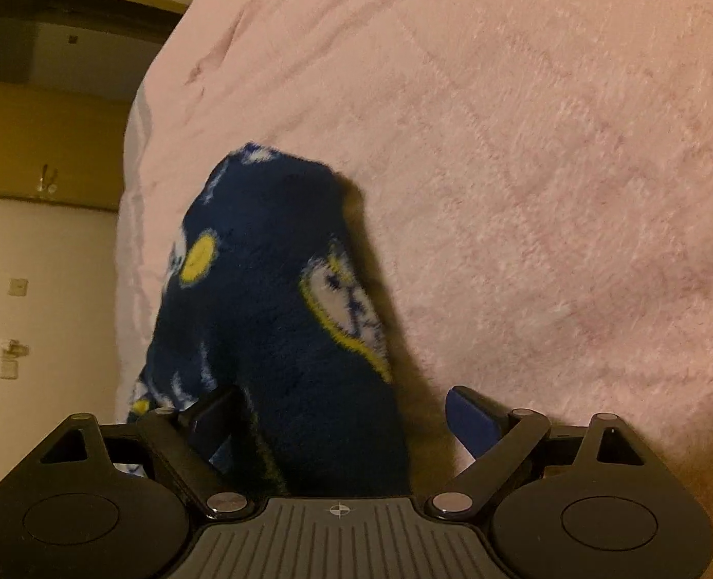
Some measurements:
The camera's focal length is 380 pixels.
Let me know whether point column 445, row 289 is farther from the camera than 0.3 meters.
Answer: No
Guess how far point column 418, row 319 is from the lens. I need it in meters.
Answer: 0.167 meters
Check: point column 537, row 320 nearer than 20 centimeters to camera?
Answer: Yes
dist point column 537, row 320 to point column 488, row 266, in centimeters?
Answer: 3.0 centimeters
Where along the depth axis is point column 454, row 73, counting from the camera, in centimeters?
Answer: 16.2 centimeters
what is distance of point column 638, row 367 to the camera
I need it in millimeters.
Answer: 94 millimeters
